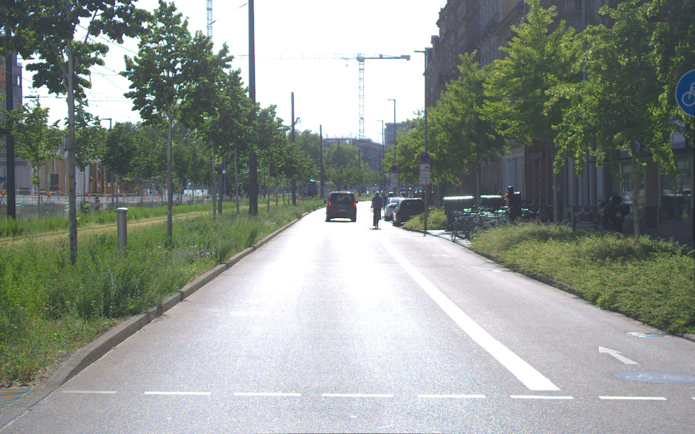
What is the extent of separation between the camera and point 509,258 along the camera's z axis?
29.5 meters

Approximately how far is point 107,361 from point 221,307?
18.4ft

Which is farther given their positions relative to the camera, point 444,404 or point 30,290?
point 30,290

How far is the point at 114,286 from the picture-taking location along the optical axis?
559 inches

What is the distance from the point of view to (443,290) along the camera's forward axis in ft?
68.6

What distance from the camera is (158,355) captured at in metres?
11.8

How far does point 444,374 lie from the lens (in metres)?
10.8

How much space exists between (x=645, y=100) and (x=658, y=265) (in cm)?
685

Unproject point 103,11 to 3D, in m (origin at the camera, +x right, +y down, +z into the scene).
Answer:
(-3.14, -2.61, 16.13)

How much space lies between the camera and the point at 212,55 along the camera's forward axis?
26.3m

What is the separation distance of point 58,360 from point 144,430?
295 centimetres

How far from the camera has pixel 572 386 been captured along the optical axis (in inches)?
401

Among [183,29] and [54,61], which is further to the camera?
[183,29]

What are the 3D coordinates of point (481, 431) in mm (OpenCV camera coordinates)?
(900, 1434, 8176)

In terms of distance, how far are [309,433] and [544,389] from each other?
2850 millimetres

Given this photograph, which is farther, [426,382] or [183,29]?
[183,29]

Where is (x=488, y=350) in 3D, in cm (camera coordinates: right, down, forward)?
(146, 140, 1269)

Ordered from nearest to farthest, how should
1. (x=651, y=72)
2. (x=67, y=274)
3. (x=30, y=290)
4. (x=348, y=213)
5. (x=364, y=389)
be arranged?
(x=364, y=389), (x=30, y=290), (x=67, y=274), (x=651, y=72), (x=348, y=213)

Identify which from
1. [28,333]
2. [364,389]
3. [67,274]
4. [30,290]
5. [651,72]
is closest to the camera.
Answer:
[364,389]

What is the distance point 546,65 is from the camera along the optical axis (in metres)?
35.7

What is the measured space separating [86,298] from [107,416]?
5.57 meters

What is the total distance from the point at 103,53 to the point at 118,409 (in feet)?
29.2

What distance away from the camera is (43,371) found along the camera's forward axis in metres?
10.2
